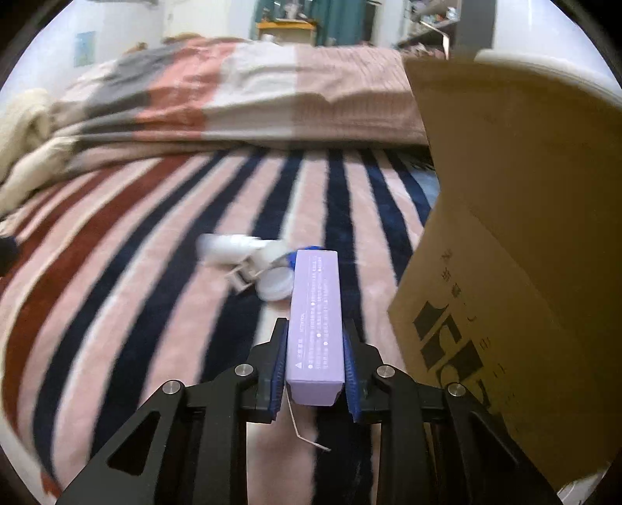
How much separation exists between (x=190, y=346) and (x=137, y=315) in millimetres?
54

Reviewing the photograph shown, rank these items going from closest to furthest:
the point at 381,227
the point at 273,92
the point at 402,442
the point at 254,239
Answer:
the point at 402,442, the point at 254,239, the point at 381,227, the point at 273,92

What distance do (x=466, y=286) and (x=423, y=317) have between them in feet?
0.14

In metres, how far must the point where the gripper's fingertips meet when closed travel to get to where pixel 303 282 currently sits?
0.03

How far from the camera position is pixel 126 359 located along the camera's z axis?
11.7cm

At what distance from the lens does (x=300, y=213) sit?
256 mm

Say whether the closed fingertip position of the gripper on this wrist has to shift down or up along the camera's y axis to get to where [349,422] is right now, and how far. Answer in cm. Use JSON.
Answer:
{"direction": "down", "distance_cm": 5.2}

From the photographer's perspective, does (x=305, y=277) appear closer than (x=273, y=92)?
Yes

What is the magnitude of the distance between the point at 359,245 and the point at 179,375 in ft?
0.62

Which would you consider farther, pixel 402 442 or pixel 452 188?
pixel 452 188

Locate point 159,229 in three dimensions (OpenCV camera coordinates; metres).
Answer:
(-0.157, -0.037, 0.212)

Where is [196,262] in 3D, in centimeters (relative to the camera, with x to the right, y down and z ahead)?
(-9.7, -0.2, 18.8)

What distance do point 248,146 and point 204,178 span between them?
0.514 ft

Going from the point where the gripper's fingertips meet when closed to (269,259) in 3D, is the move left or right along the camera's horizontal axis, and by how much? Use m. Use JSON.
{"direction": "left", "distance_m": 0.028}

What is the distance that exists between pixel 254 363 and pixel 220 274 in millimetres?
118

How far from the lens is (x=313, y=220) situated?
249mm

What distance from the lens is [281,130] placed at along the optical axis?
1.196 feet

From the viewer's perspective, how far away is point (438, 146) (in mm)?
79

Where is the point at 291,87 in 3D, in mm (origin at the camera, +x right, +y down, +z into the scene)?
(-32, -309, 331)

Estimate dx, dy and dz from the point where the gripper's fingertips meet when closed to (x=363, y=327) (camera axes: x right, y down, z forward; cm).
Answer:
(3.7, 0.7, 3.3)

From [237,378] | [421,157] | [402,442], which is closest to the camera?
[402,442]

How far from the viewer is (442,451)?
0.05m

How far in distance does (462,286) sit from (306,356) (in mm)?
73

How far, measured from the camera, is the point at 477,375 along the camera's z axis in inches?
2.96

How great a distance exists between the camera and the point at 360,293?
0.18 meters

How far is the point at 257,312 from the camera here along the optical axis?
16.3cm

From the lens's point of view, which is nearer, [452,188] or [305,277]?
[452,188]
